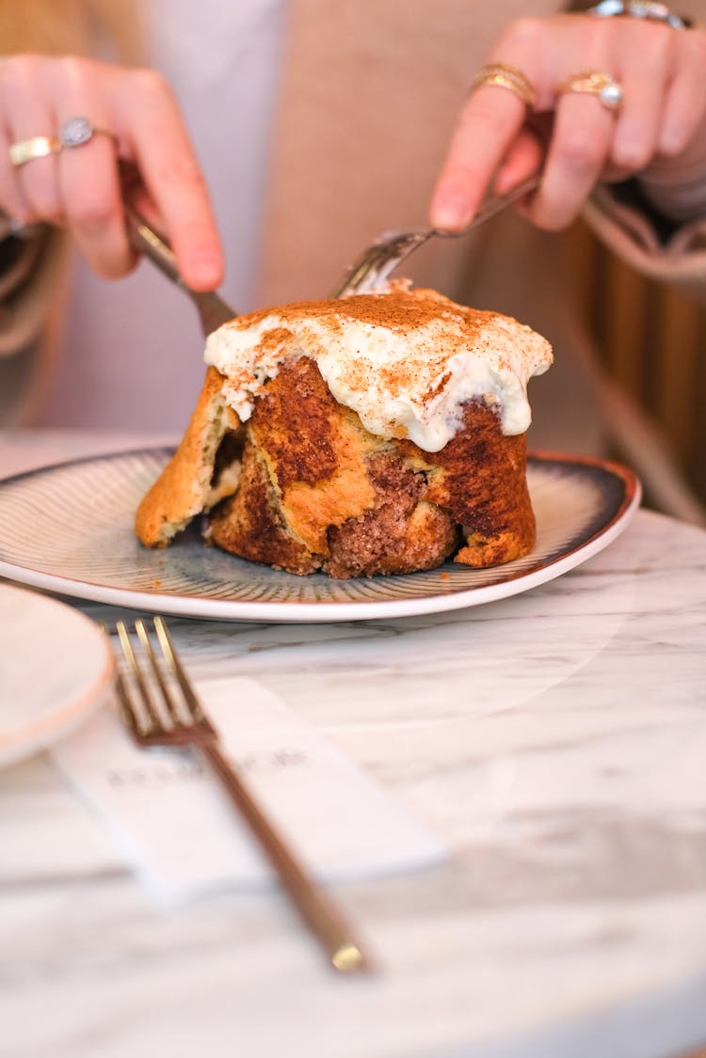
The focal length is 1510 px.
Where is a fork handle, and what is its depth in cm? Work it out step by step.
Location: (294, 873)
Opposite edges: (204, 744), (359, 971)
Size in pixels = √((359 - 204)² + (971 - 744)²) = 275 px
Real size ≈ 5.4 cm
Depth = focal length · real size / size in pixels = 1510 · 5.4 / 275 = 29.7 cm
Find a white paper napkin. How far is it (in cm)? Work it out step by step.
Location: (204, 818)
Opposite edges: (61, 770), (442, 844)
Size in pixels = √((442 - 61)² + (844 - 770)²) = 388 px
Real size ≈ 8.5 cm
Depth = focal length · real size / size in pixels = 1510 · 8.5 / 388 = 33.1 cm
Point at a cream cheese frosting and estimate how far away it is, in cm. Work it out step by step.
Location: (390, 360)
Opposite edges: (209, 344), (545, 370)
Size in pixels = √((545 - 209)² + (370 - 344)²) = 337 px
Real size ≈ 10.0 cm
Depth = focal length · real size / size in pixels = 1510 · 10.0 / 337 = 44.8 cm
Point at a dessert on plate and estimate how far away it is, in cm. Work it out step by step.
Location: (358, 436)
Opposite edges: (152, 487), (526, 407)
Size in pixels = √((526 - 152)² + (487 - 407)²) = 382 px
Real size ≈ 11.7 cm
Depth = focal length · real size / size in pixels = 1510 · 11.7 / 382 = 46.2 cm
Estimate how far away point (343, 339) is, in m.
0.445
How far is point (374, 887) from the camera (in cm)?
30.8
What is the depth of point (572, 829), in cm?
32.7
